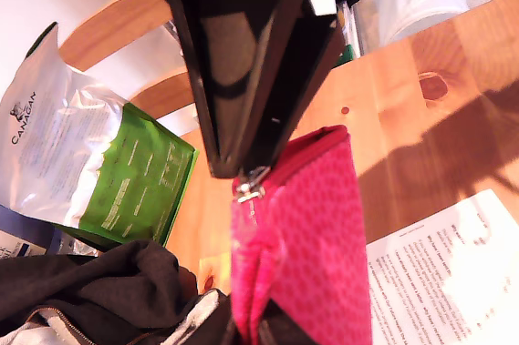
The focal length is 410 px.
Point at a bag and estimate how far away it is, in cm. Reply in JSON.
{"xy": [72, 157], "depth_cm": 46.6}
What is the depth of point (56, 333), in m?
0.432
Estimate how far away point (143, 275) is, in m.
0.459
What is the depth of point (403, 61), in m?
0.464
